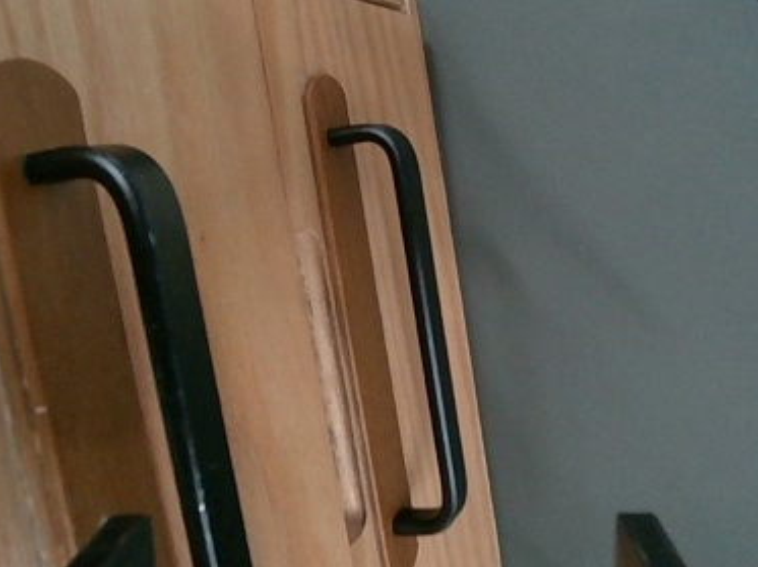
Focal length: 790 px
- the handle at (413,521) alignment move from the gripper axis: 4 mm right; 76 mm down
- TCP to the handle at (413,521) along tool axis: 159 mm
